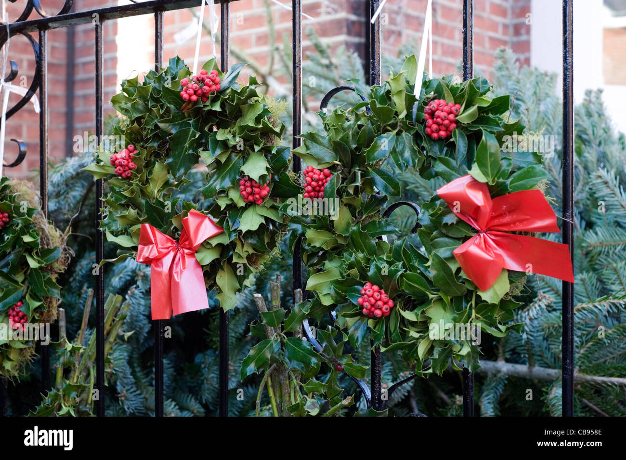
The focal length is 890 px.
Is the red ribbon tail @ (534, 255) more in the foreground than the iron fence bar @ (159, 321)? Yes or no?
Yes
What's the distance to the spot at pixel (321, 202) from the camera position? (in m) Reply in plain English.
Somewhere near 1.30 metres.
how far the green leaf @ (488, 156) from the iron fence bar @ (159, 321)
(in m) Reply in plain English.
~0.63 metres
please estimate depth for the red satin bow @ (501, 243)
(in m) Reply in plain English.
About 1.18 metres.
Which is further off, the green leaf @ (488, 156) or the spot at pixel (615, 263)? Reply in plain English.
Looks like the spot at pixel (615, 263).
